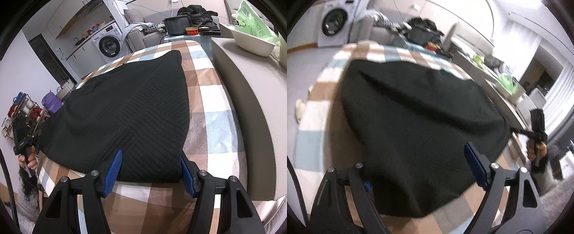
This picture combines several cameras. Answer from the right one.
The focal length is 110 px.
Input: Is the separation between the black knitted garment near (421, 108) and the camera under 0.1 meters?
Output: No
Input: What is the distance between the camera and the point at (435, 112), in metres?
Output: 0.251
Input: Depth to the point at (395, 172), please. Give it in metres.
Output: 0.128
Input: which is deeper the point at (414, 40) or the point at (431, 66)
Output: point at (414, 40)
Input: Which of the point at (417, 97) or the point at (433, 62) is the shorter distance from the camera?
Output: point at (417, 97)
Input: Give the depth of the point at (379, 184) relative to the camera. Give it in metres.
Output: 0.114
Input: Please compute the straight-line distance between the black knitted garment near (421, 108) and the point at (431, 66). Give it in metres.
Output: 0.371
